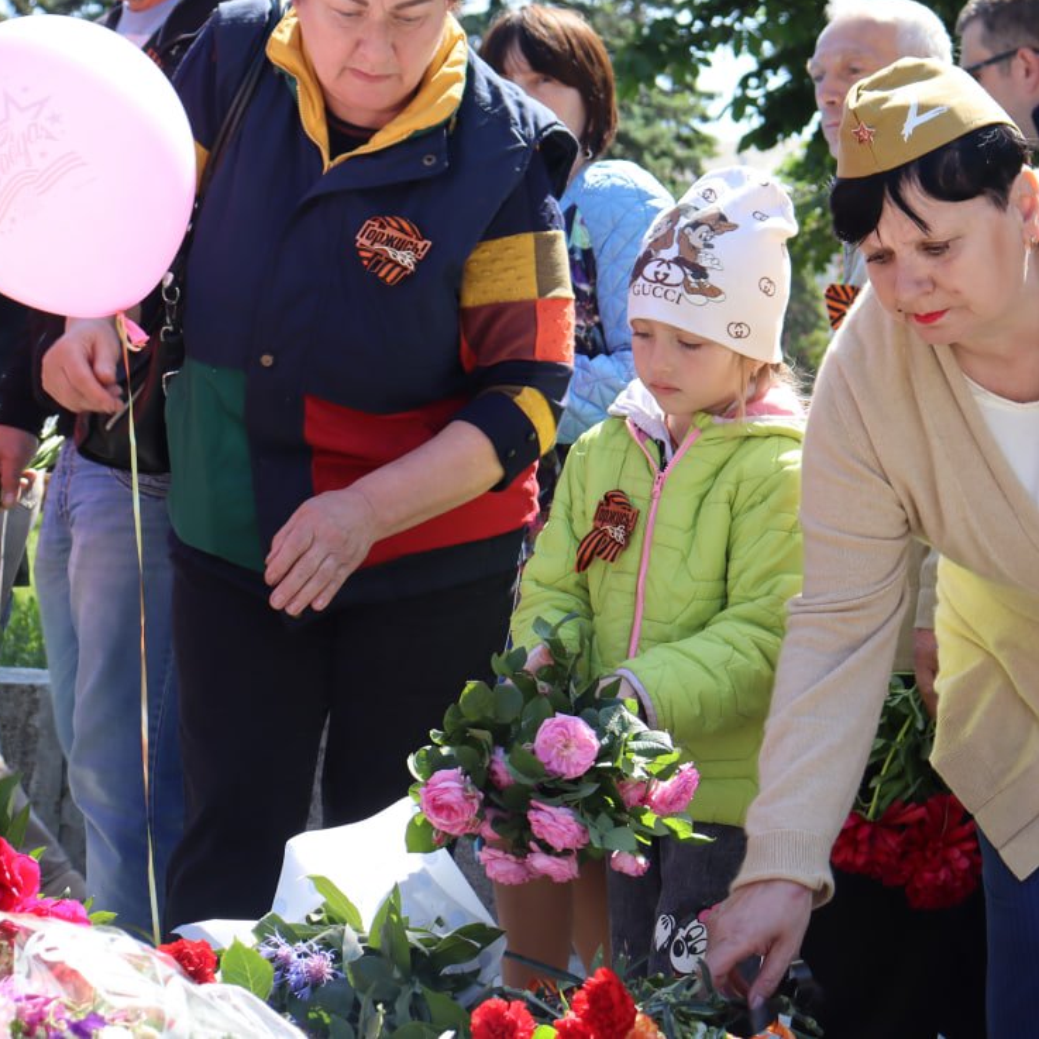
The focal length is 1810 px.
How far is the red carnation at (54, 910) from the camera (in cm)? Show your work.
Edge pixels: (18, 905), (89, 916)
Real size ≈ 8.1 cm
Size in pixels = √((89 - 18)² + (916 - 905)²) = 72 px
Depth = focal length · real size / size in pixels = 1810 · 8.1 / 72 = 203.6 cm
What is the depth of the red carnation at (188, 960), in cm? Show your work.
Edge pixels: (173, 939), (216, 980)
Real size ≈ 6.4 cm
Size in pixels = √((216 - 173)² + (980 - 939)²) = 59 px
Depth = focal length · real size / size in pixels = 1810 · 6.4 / 59 = 196.3 cm
